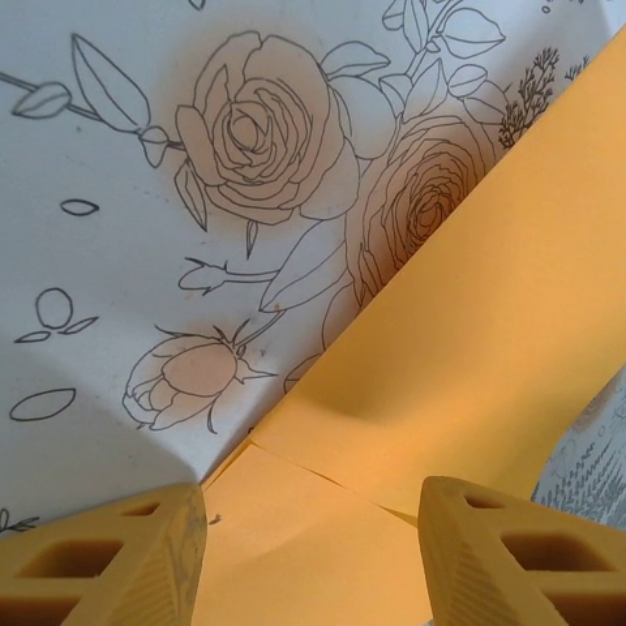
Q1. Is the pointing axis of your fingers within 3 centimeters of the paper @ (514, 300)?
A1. no

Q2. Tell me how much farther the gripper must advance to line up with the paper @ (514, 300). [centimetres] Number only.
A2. 4

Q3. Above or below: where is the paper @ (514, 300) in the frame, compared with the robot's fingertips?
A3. above

